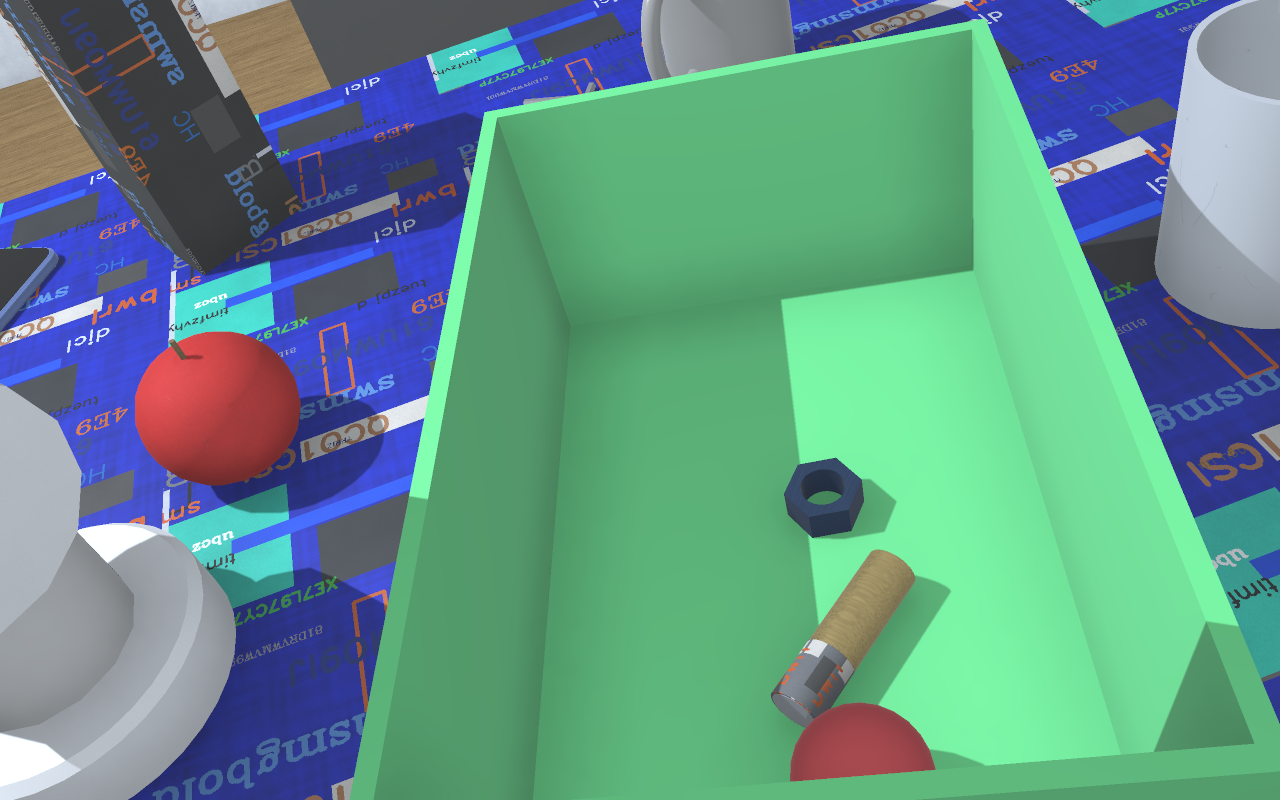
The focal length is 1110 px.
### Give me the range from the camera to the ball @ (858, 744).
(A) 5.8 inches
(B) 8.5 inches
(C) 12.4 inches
(C) 12.4 inches

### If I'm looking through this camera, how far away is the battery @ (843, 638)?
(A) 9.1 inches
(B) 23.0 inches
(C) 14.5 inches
(C) 14.5 inches

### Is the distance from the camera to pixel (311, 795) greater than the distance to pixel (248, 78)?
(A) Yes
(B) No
(B) No

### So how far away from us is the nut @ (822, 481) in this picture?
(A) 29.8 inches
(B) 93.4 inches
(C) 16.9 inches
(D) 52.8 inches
(C) 16.9 inches

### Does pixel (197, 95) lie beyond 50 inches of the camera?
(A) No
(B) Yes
(A) No

